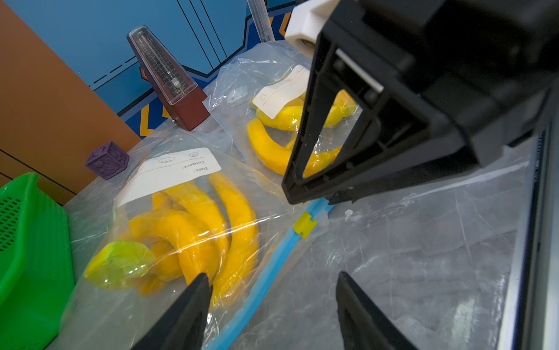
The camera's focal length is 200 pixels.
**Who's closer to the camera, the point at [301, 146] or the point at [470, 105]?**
the point at [470, 105]

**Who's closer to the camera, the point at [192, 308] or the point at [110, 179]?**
the point at [192, 308]

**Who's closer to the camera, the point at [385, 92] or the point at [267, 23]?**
the point at [385, 92]

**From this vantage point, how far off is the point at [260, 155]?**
30.2 centimetres

